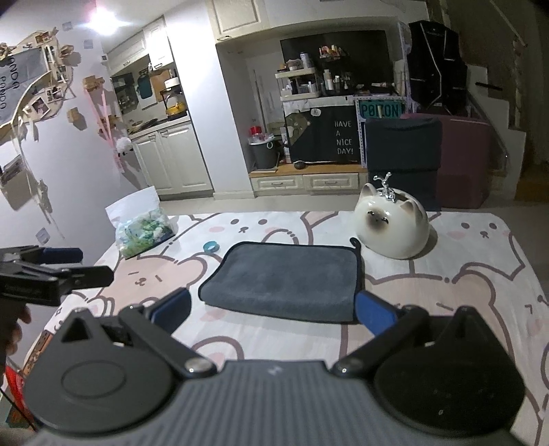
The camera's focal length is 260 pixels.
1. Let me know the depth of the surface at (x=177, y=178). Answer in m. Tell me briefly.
2.65 metres.
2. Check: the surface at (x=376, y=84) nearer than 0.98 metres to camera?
no
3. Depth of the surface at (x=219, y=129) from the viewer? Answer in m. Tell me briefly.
Estimated at 2.13 metres.
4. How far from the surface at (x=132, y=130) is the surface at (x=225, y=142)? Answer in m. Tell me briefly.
Around 1.42 metres, point to point.
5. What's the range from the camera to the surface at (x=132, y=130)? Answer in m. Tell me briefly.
2.61 metres, roughly.
